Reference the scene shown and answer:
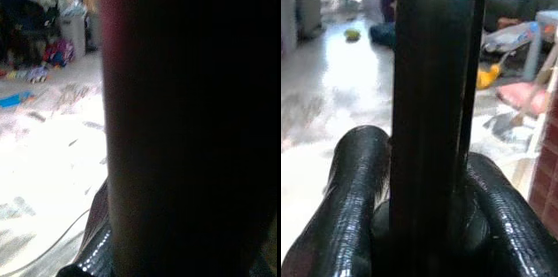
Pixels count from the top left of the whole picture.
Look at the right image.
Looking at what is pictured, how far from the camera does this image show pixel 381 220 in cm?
6.5

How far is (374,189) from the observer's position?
72mm

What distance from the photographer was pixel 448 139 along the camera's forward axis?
0.058 m

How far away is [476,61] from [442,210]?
0.025 meters

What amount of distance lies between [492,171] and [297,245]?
0.145 feet

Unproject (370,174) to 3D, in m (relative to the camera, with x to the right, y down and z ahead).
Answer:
(-0.011, 0.008, 0.076)

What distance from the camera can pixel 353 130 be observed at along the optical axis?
101mm

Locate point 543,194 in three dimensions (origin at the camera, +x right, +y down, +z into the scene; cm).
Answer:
(24.0, 10.9, 71.8)

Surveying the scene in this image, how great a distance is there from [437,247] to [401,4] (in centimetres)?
4.1

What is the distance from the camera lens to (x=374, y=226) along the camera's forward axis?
6.5cm

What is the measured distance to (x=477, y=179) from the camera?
0.254 feet

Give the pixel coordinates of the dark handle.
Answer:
[432, 122]

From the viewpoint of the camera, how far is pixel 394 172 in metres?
0.059

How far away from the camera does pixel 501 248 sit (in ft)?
0.205
